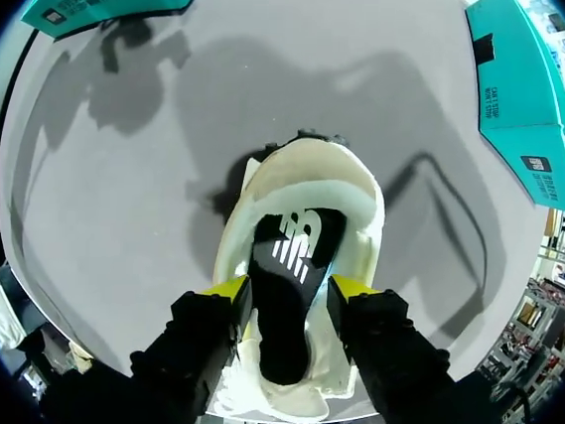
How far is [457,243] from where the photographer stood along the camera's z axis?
0.203m

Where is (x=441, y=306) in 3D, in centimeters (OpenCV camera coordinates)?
(23.3, 14.5, 22.3)

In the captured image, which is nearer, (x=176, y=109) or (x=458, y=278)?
(x=176, y=109)

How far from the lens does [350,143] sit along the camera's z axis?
173 mm

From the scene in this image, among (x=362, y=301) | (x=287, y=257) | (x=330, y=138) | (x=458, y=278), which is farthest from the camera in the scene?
(x=458, y=278)

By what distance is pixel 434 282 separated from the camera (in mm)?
211

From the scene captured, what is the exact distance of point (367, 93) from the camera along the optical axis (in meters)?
0.164

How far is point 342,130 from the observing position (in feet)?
0.558

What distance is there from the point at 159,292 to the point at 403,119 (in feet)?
1.028

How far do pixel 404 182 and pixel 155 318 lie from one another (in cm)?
31.8

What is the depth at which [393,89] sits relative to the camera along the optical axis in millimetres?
164

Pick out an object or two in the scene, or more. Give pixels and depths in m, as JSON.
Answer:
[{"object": "black insole", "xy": [290, 261], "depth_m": 0.145}]

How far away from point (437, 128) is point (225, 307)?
0.832 ft

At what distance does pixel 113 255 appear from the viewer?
0.180m

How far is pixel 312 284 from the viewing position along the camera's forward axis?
146mm

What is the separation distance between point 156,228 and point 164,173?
5.4 cm

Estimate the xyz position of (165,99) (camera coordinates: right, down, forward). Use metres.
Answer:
(-0.111, -0.103, 0.154)

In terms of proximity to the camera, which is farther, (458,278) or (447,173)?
(458,278)
